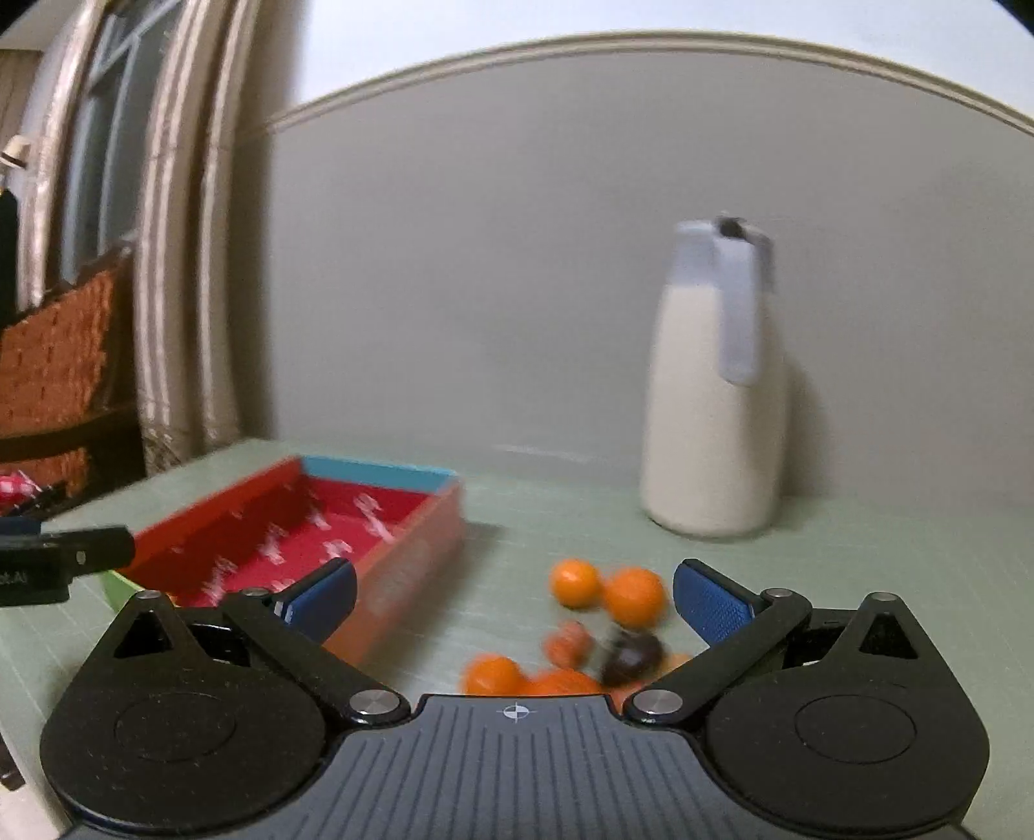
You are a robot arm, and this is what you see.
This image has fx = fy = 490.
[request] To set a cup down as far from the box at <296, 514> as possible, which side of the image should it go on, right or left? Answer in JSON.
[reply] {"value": "right"}
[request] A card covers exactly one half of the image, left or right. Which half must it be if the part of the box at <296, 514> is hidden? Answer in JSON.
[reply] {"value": "left"}
